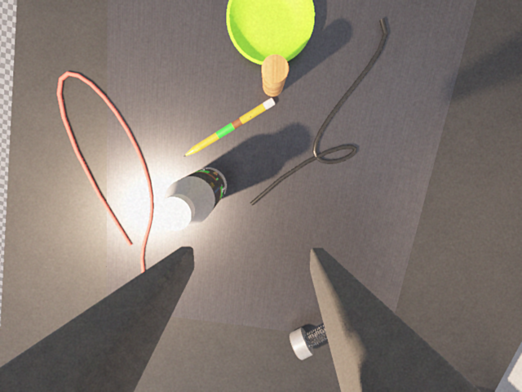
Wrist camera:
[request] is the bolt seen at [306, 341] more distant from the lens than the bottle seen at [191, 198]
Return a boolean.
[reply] True
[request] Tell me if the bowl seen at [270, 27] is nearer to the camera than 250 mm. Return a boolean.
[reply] False
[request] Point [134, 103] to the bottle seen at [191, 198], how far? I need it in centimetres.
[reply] 18.8 cm
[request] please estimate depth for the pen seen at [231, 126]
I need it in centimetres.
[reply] 34.4 cm
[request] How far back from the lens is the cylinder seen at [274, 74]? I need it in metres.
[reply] 0.258 m
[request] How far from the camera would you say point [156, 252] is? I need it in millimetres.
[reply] 393 mm
